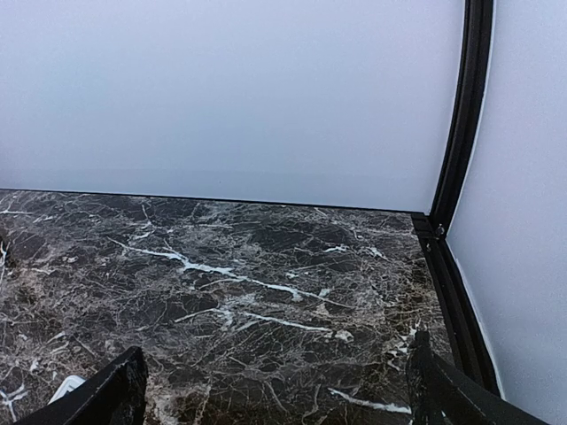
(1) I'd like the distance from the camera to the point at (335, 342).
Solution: 0.250 m
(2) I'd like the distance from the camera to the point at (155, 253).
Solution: 0.355 m
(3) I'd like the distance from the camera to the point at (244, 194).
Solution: 0.487 m
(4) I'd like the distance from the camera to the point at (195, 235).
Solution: 0.387 m
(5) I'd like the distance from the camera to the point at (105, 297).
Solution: 0.291 m
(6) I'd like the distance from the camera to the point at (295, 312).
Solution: 0.281 m
